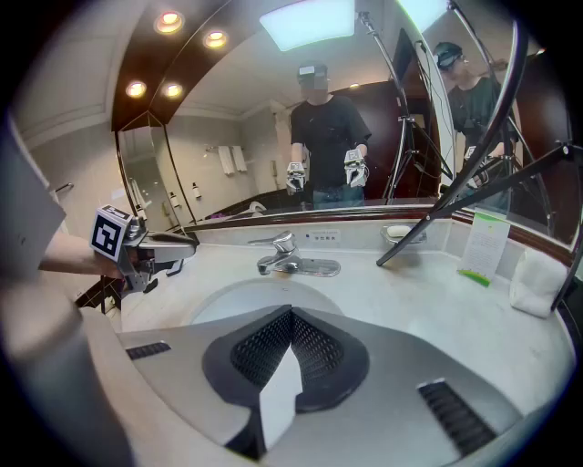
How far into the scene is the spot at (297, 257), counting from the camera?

14.9 in

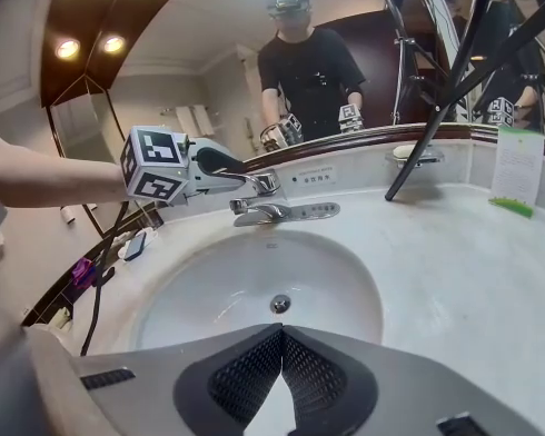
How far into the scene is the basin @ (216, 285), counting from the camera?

14.6 in

